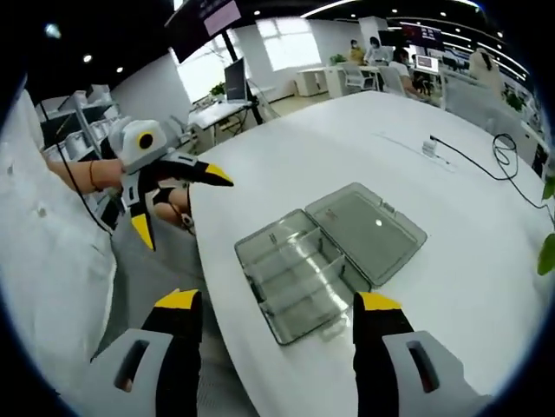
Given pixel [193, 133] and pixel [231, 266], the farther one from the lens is pixel [193, 133].
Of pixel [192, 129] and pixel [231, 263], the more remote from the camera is pixel [192, 129].
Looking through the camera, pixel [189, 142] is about 2.44 m away.
